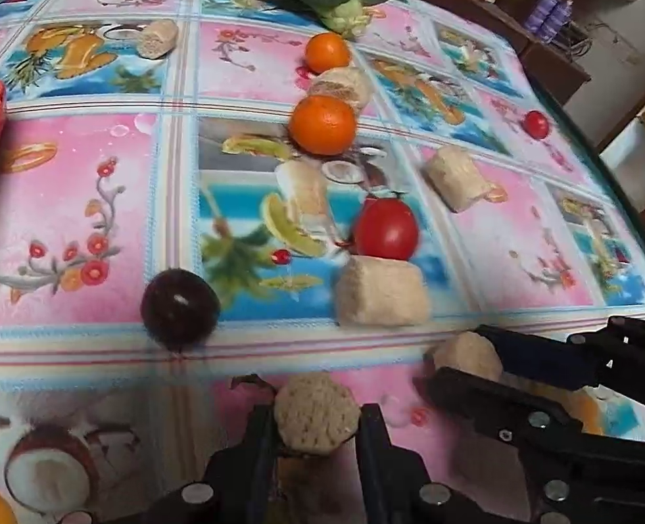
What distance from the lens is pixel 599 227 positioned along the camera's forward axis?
0.326m

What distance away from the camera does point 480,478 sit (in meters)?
0.139

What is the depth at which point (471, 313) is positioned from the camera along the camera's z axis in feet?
0.625

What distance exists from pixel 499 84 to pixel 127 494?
54.6 centimetres

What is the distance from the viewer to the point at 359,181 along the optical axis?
216mm

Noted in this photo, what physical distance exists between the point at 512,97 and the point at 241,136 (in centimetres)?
39.0

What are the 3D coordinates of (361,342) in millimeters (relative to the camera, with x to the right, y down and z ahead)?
(16, 32, 158)

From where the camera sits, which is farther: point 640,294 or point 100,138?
point 640,294

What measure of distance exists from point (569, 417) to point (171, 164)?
7.56 inches

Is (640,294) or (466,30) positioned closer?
(640,294)

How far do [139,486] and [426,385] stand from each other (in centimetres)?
11.6

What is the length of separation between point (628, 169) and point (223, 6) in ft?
4.602

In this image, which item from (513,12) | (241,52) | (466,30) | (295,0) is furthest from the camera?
(513,12)

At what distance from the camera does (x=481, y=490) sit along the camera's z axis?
0.446 feet

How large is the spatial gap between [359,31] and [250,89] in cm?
16.5

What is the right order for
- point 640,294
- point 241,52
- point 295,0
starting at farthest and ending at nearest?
point 295,0, point 640,294, point 241,52

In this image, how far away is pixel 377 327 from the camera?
0.541 ft

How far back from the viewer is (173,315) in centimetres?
11.8

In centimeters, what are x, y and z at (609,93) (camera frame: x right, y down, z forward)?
(114.6, -72.2, 123.0)

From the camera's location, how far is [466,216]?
0.774 feet

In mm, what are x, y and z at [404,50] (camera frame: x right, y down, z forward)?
(87, -227, 383)

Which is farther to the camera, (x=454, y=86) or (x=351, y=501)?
(x=454, y=86)

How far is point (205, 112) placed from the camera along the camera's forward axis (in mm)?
210
